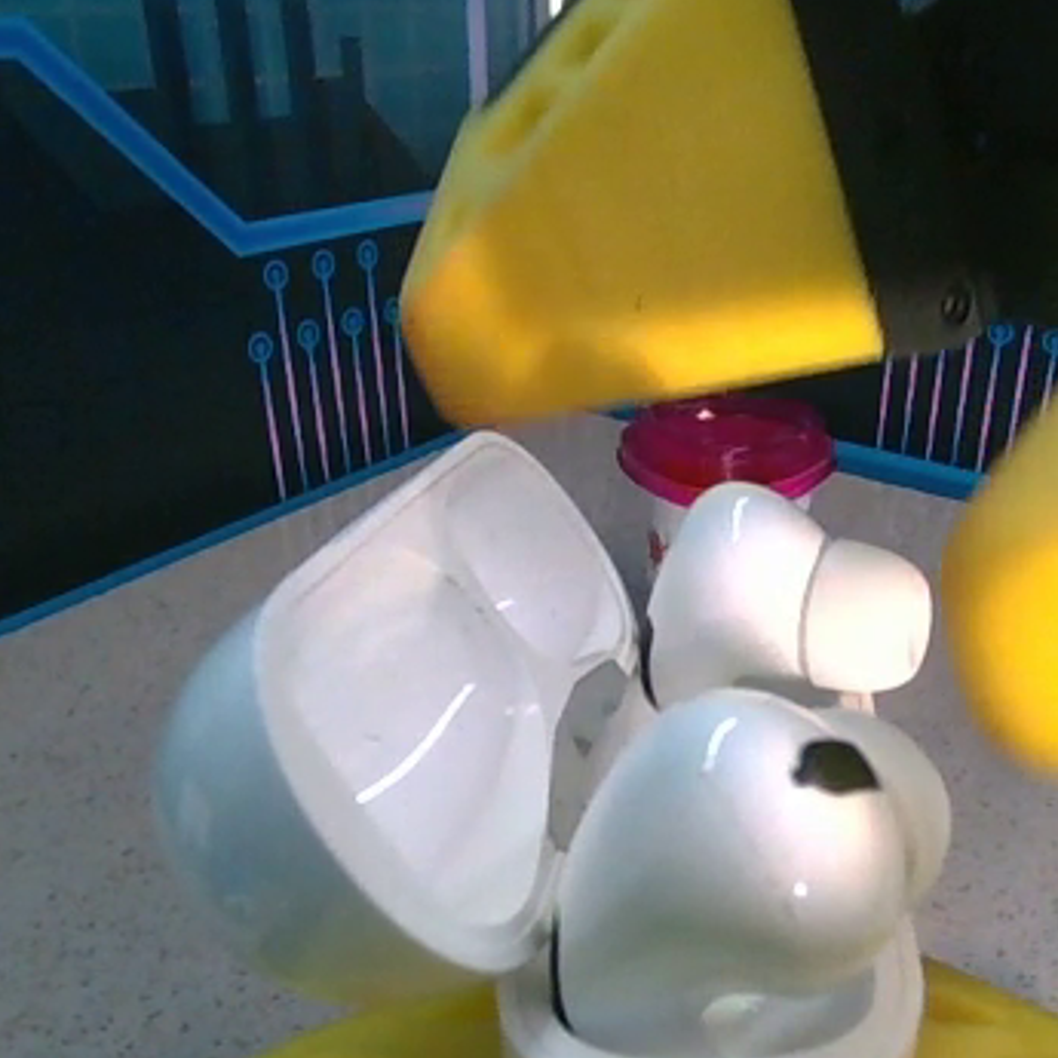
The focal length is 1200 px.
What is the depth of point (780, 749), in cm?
6.1
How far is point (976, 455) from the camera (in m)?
0.81
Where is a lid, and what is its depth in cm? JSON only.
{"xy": [685, 449], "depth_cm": 50.3}
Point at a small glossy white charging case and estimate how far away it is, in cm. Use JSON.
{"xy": [378, 746], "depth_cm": 6.9}
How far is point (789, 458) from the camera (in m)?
0.51
